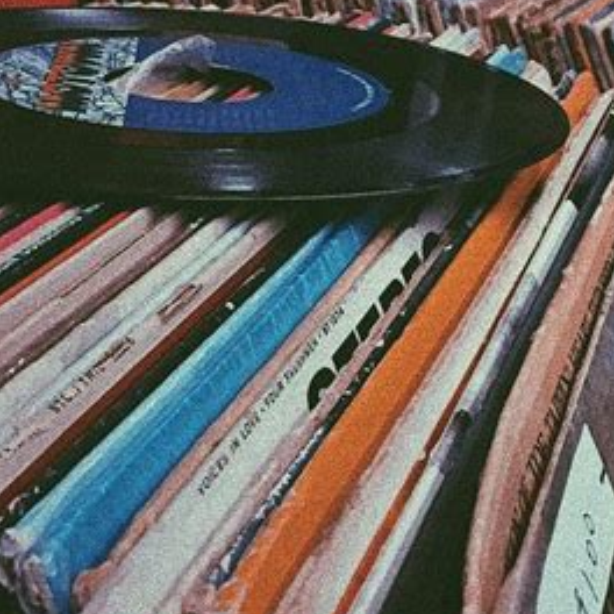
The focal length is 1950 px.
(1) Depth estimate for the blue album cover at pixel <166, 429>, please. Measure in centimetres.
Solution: 55.9 cm
